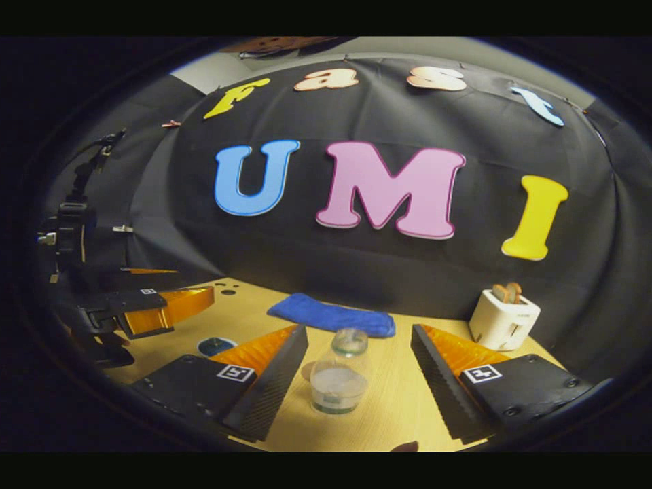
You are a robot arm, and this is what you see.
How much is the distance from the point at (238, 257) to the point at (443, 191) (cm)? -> 75.6 centimetres.
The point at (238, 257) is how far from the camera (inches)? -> 32.2 inches.
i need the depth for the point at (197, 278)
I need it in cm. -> 80.3 centimetres.
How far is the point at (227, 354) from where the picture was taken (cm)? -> 9.7 centimetres.
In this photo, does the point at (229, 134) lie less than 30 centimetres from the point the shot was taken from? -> No.
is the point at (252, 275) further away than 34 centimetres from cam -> Yes.
